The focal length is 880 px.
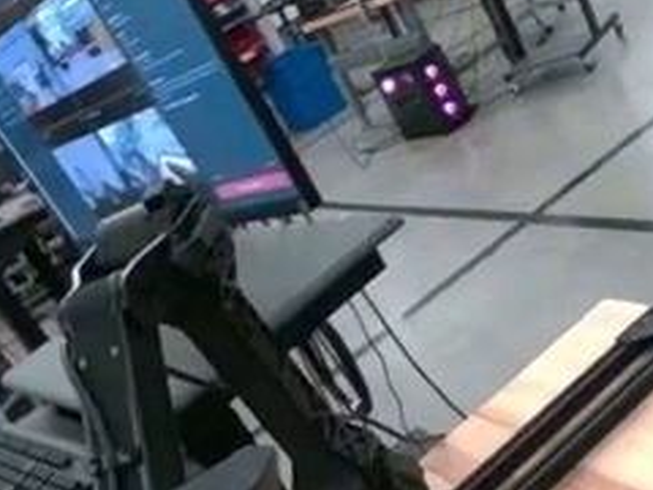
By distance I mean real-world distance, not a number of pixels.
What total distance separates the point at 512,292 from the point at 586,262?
0.969ft

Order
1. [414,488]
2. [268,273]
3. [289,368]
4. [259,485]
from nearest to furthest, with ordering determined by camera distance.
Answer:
1. [259,485]
2. [289,368]
3. [414,488]
4. [268,273]

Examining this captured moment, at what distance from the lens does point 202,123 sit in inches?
40.97

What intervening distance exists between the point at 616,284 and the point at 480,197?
4.851 feet

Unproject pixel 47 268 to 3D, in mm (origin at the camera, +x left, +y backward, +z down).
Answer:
(1129, -3725, 107)

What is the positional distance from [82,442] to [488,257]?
8.805ft

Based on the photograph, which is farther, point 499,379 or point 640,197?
point 640,197

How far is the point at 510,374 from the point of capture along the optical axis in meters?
2.82

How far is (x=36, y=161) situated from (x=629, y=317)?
954mm

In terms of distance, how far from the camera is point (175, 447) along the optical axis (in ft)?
1.63

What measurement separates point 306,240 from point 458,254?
2591 mm

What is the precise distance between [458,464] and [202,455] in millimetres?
341

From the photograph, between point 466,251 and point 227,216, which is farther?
point 466,251

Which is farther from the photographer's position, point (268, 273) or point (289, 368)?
point (268, 273)

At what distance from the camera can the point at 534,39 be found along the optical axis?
5.99 meters

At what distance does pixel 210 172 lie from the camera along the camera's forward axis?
1100 millimetres

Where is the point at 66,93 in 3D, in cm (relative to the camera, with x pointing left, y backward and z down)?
(34.1, -123.4, -19.6)

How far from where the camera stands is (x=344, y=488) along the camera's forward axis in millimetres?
679

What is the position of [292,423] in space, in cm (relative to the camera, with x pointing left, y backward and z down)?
(2.5, -66.0, 13.5)

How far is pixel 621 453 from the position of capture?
786 millimetres

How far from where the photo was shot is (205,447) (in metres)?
1.08

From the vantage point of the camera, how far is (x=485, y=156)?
4.91m

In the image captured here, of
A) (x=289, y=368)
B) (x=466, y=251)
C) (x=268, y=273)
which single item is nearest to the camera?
(x=289, y=368)
